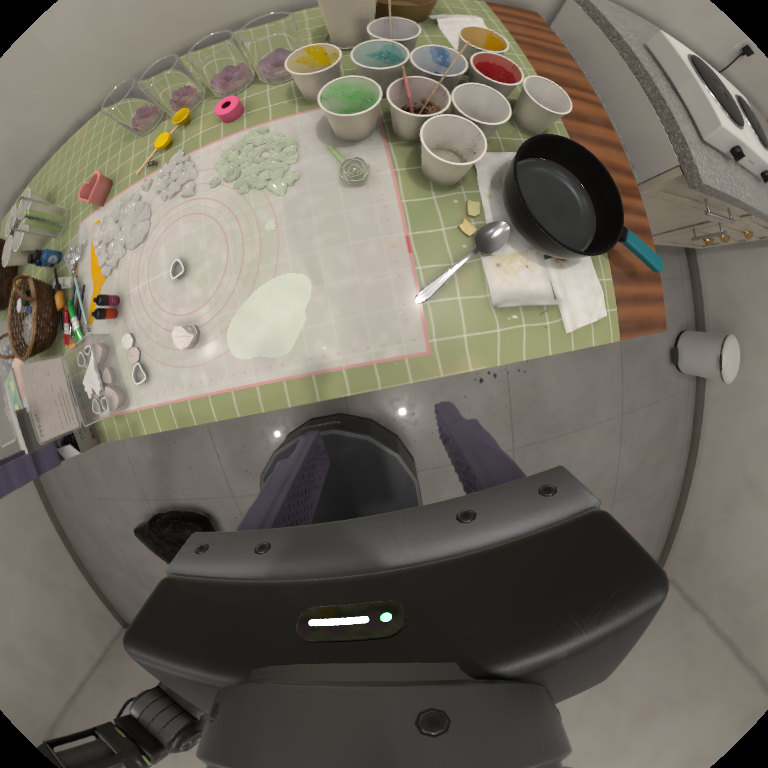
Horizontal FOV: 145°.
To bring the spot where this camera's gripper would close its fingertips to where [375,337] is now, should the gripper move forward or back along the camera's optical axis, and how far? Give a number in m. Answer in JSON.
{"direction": "forward", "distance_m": 0.208}

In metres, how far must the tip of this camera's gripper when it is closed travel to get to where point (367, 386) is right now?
0.223

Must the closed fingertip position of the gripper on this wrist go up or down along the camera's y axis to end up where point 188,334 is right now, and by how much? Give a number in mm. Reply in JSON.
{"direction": "up", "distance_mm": 101}

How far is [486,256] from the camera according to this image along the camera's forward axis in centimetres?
37.2

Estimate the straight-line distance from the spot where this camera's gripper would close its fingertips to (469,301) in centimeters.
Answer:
27.1

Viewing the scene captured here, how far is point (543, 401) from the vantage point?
118.2cm

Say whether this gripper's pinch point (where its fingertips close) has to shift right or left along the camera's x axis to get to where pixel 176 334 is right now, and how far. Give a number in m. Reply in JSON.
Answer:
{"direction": "left", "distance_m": 0.295}

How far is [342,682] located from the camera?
2.5cm

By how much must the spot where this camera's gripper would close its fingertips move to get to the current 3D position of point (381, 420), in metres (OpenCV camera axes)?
(-0.008, 0.113, 1.008)

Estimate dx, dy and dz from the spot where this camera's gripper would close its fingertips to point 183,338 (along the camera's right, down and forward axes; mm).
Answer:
(-281, -96, 179)

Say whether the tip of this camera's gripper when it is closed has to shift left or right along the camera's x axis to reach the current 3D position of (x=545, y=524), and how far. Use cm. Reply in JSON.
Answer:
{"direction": "right", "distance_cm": 3.6}

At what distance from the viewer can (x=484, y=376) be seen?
3.811 feet

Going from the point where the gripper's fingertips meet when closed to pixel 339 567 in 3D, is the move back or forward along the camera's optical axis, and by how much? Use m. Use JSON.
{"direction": "back", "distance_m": 0.128}

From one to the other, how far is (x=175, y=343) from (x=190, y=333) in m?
0.031

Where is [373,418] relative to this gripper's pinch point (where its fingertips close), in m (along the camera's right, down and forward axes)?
(-0.039, 0.105, 1.007)

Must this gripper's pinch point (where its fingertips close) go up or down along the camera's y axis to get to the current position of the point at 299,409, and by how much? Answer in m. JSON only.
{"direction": "down", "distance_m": 0.071}

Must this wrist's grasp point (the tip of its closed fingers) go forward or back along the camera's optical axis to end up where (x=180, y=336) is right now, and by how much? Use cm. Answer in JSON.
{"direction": "forward", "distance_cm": 17.7}

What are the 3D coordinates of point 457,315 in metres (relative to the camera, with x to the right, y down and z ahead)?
(0.097, -0.091, 0.387)

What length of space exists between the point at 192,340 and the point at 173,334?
0.035m

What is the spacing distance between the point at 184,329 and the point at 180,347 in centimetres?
2.7
